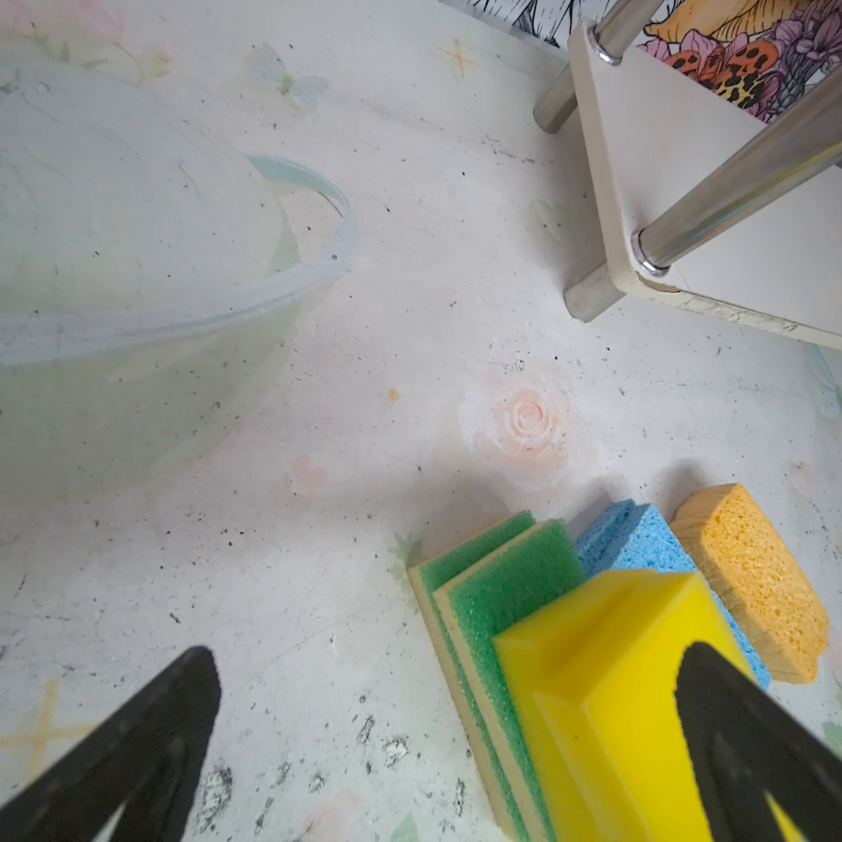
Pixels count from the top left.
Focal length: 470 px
measured fingertip distance to the smooth bright yellow block at column 610, row 671 (centimeters)	7.6
range to the flat blue sponge at column 634, row 538 from gripper tips (centimeters)	19.5
